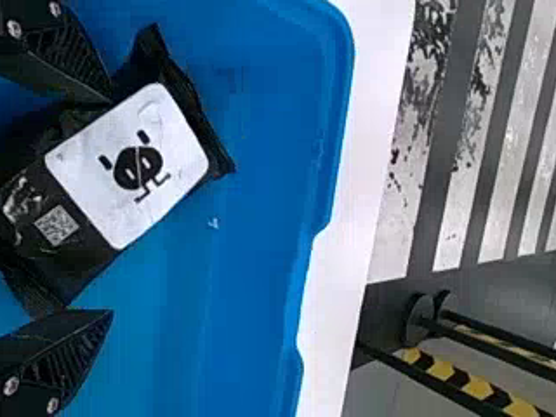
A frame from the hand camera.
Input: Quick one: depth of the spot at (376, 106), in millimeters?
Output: 382 mm
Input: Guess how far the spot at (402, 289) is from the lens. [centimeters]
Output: 216.1 cm
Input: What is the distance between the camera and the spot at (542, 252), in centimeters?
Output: 416.4 cm
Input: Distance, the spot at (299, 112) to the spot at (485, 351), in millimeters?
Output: 2257 mm
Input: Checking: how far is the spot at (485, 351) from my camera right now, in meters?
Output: 2.040 m
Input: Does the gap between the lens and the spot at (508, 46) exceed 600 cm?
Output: no
